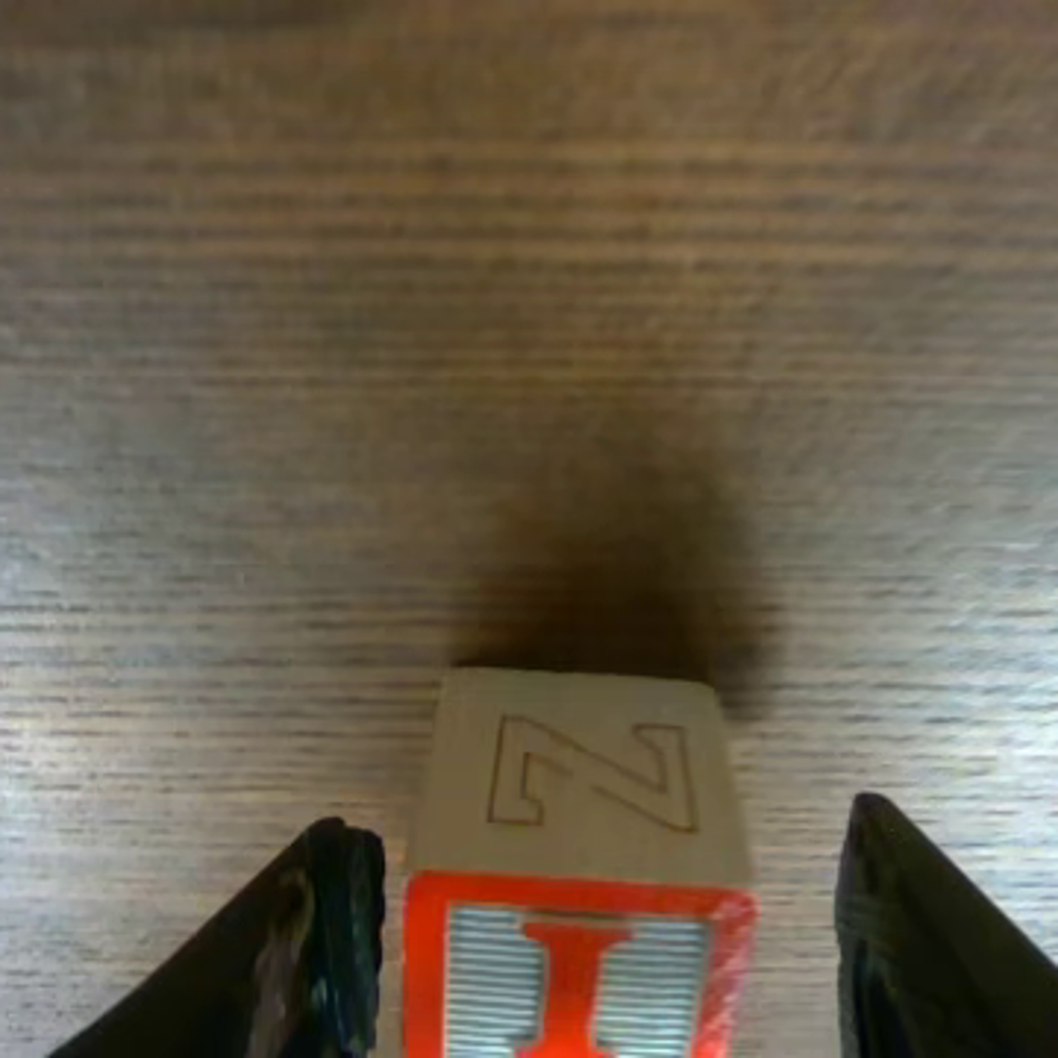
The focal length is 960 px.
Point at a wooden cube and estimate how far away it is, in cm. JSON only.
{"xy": [583, 909], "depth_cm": 8.1}
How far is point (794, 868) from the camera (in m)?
0.117
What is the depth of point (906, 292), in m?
0.088
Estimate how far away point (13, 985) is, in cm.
12.8
